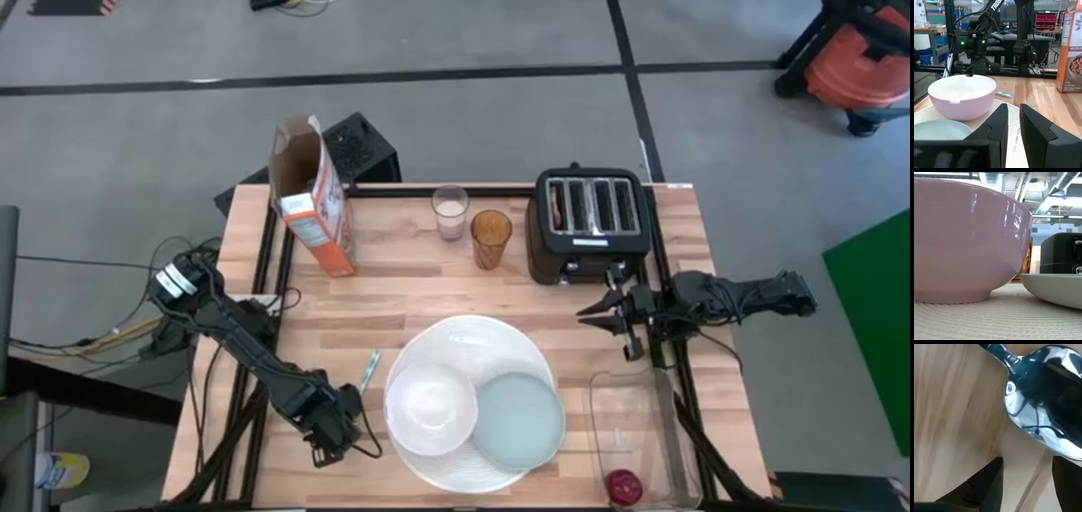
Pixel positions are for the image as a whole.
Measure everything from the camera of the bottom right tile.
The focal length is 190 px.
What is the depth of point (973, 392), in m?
0.091
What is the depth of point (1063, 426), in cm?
9.3
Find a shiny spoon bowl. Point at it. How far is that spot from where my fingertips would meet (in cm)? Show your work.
Where the fingertips would meet: pixel (1027, 464), depth ≈ 11.0 cm
Shiny spoon bowl: pixel (1064, 401), depth ≈ 8.9 cm
Ahead = object depth − fingertip depth = 8.9 − 11.0 = -2.1 cm
Right of the fingertips ≈ 1.5 cm
Down from the fingertips ≈ -3.3 cm
Total distance = √(ahead² + right² + down²) = √((-2.1)² + 1.5² + (-3.3)²) = 4.2 cm
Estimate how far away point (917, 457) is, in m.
0.104
